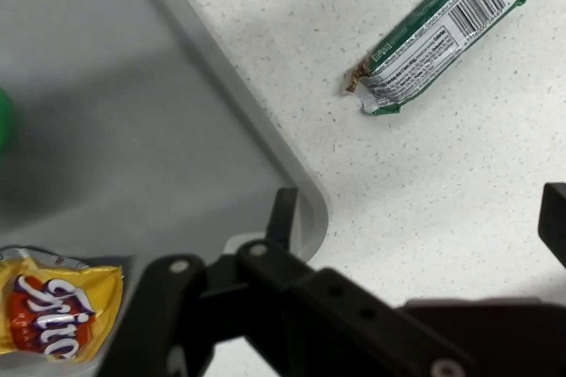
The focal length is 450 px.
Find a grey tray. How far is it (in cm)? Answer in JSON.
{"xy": [142, 182], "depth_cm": 31.8}
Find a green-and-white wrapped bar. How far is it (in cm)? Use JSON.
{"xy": [439, 29], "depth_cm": 28.1}
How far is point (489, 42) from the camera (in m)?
0.32
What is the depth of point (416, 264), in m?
0.41
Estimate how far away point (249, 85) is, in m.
0.30
